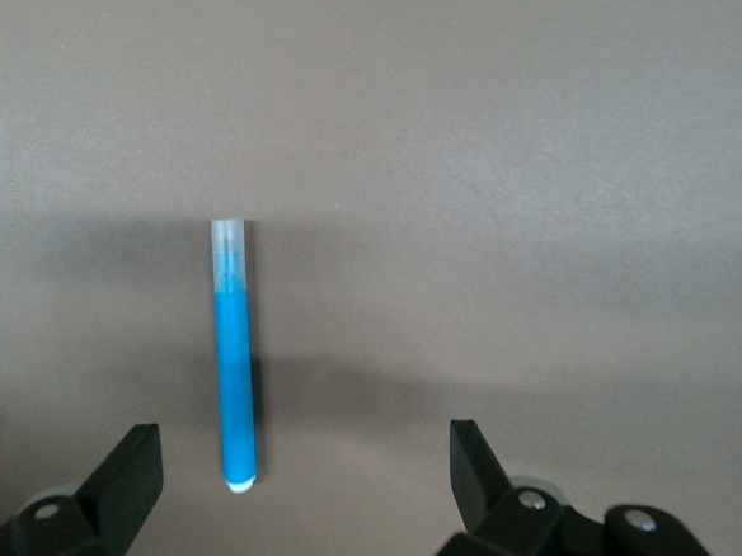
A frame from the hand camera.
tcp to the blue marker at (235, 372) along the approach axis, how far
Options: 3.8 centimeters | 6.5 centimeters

6.5 centimeters

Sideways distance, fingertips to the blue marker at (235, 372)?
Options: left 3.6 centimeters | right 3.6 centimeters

left 3.6 centimeters

